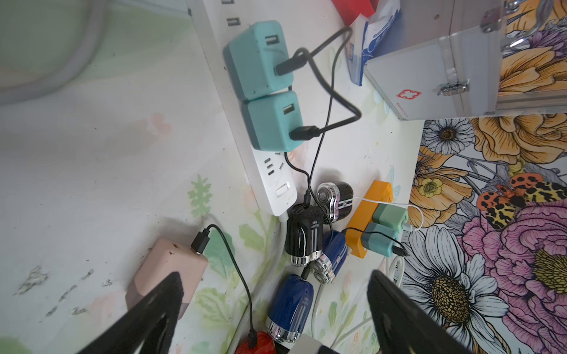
Pulled directly away from the camera, would the orange socket block at pixel <379, 192> lead the way ahead of the white power strip at pixel <217, 19>?
yes
If you index the photo as a matrix with rows counted from the top, does the orange socket block at pixel <379, 192> sit in a later row than the white power strip at pixel <217, 19>?
yes
Suppose a detector swapped the horizontal pixel positions of the orange socket block at pixel <379, 192> and the white power strip at pixel <217, 19>, with x growing rightward. Would the x-value it gives the white power strip at pixel <217, 19> be too large or too small?
too large
If I poke the left side of the white power strip at pixel <217, 19>, as seen in the image, does it move closer to the orange socket block at pixel <379, 192>?
yes
